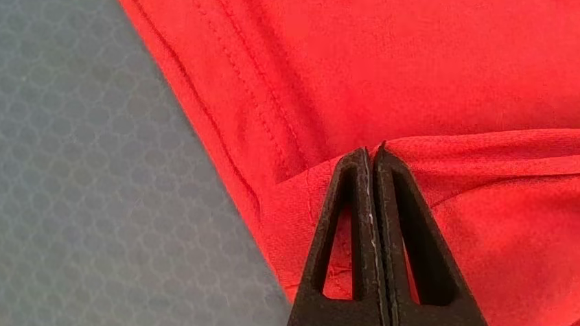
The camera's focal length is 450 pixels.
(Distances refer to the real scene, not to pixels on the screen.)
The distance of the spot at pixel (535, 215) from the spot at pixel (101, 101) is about 0.15 m.
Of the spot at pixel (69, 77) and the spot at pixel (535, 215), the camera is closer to the spot at pixel (535, 215).
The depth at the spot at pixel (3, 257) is 0.17 m.
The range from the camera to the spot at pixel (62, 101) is 0.16 m.
